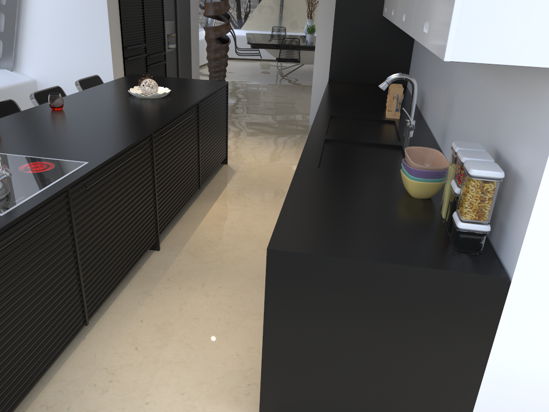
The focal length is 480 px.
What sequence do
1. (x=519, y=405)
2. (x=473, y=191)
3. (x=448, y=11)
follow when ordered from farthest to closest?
(x=519, y=405) > (x=473, y=191) > (x=448, y=11)

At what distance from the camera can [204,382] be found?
222 cm

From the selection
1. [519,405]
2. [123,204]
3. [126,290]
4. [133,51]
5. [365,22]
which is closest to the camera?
[519,405]

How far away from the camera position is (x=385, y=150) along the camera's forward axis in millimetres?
2867

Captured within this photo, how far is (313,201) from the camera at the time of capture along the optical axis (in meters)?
2.06

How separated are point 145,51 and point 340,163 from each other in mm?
4304

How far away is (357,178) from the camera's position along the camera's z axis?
7.71 ft

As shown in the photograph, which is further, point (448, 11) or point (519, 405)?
point (519, 405)

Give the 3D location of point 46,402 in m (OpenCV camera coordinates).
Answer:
(-0.99, 0.85, 2.07)

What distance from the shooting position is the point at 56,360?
7.54 feet

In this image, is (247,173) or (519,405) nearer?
(519,405)

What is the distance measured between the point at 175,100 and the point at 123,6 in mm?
2282

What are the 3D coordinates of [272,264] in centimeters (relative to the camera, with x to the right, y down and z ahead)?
(-1, 21, 168)

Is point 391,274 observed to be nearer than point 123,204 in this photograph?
Yes

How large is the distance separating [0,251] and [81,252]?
566 millimetres

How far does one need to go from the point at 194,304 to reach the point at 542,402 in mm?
1773

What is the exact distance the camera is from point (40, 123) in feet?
9.80

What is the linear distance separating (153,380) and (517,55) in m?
1.96

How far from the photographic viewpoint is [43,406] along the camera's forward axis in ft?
6.72

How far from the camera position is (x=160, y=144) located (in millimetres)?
3122

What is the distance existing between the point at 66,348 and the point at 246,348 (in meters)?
0.90

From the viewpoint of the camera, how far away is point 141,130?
294cm

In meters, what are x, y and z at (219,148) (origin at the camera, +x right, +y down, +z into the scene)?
(-0.54, -0.56, 4.64)
